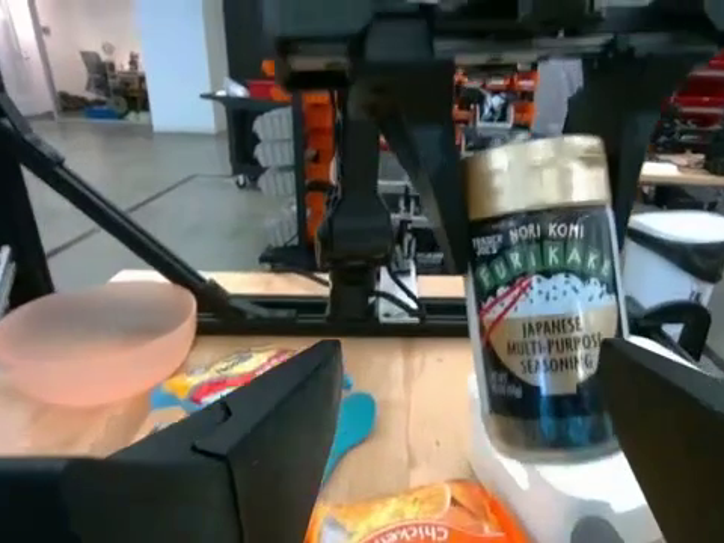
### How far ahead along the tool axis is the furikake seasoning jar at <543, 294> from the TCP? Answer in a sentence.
To be level with the furikake seasoning jar at <543, 294>, the gripper must still advance 5.7cm.

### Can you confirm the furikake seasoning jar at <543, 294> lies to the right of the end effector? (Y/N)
Y

